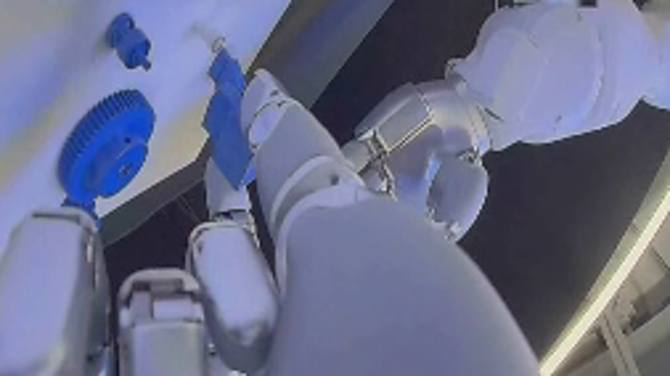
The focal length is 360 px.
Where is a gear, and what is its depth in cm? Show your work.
Pixel: (104, 146)
Edges: (64, 192), (150, 106)
Apparent size = sqrt((150 - 64)**2 + (192 - 106)**2) = 122 px
Physical size ~ 5.9 cm
Depth = focal length * physical size / apparent size = 360 * 5.9 / 122 = 17.4 cm
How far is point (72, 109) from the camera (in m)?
0.138
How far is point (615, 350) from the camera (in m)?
2.114
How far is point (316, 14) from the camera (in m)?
0.341
